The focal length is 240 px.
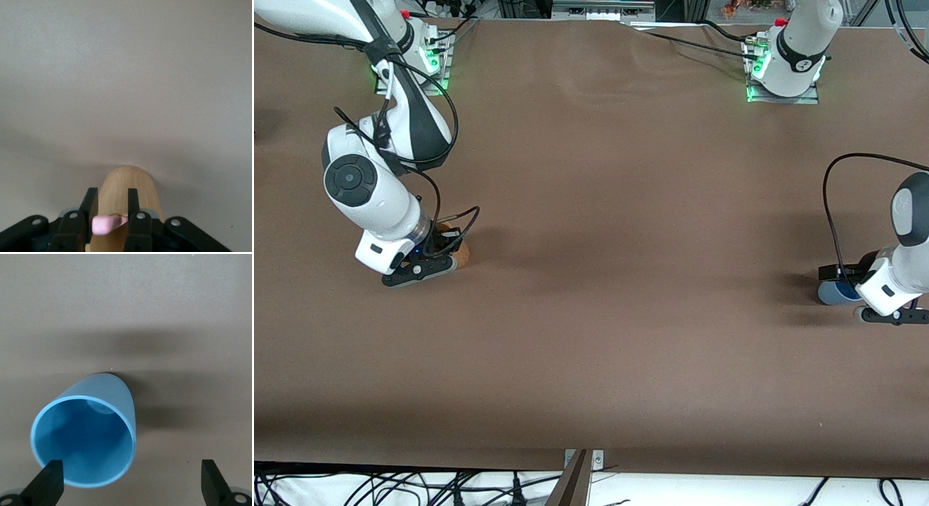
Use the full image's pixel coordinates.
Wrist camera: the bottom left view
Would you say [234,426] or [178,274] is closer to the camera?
[178,274]

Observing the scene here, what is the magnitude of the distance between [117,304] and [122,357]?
58 millimetres

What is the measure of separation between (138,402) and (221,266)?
0.172 m

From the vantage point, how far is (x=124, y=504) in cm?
33.6

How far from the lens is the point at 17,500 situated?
11.1 cm

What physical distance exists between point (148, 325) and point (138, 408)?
9.9 cm

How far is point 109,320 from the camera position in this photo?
252 millimetres

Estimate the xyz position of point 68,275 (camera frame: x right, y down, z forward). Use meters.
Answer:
(-0.058, -0.106, 0.241)

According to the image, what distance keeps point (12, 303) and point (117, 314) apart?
0.109 meters

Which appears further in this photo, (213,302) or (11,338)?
(11,338)

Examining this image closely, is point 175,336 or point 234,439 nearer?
point 175,336

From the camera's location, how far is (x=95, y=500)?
0.337 metres

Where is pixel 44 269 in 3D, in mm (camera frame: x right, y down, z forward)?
(-82, -111, 241)

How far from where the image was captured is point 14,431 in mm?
308

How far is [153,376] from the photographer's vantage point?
27.0 cm

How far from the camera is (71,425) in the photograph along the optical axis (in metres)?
0.249

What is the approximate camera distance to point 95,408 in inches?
11.41
